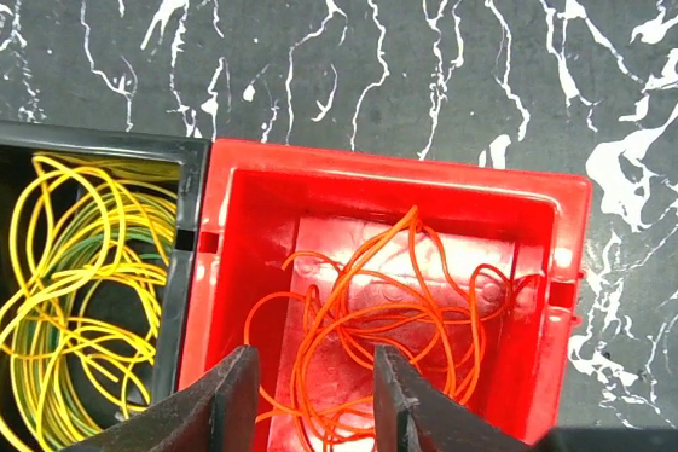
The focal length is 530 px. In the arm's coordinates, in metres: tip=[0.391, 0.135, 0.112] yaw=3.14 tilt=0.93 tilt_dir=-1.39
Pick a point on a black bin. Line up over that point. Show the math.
Black bin: pixel (57, 139)
Spot straight below the gripper: (370, 341)
Gap right in the image ≈ -0.098 m
Gap up in the image ≈ 0.076 m
Image right, in the arm's axes = (cos(yaw), sin(yaw)) = (cos(3.14), sin(3.14)) = (-1.000, 0.002)
Image up, in the arm's axes = (-sin(yaw), cos(yaw)) = (-0.002, -1.000)
Move = gap right × image right + gap up × image up = -0.098 × (-1.000, 0.002) + 0.076 × (-0.002, -1.000) = (0.098, -0.076) m
New position = tip + move = (0.391, 0.135) + (0.098, -0.076) = (0.489, 0.059) m
Distance to move = √(0.098² + (-0.076)²) = 0.124 m
Lined up before moving (within 0.02 m)? 0.124 ≥ 0.02, so no
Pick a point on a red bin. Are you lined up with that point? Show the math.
Red bin: pixel (395, 163)
Spot straight below the gripper: (370, 341)
Gap right in the image ≈ 0.023 m
Gap up in the image ≈ 0.059 m
Image right, in the arm's axes = (cos(yaw), sin(yaw)) = (cos(3.14), sin(3.14)) = (-1.000, 0.002)
Image up, in the arm's axes = (-sin(yaw), cos(yaw)) = (-0.002, -1.000)
Move = gap right × image right + gap up × image up = 0.023 × (-1.000, 0.002) + 0.059 × (-0.002, -1.000) = (-0.023, -0.059) m
New position = tip + move = (0.391, 0.135) + (-0.023, -0.059) = (0.368, 0.076) m
Distance to move = √((-0.023)² + (-0.059)²) = 0.063 m
Lined up (within 0.02 m)? 0.063 ≥ 0.02, so no
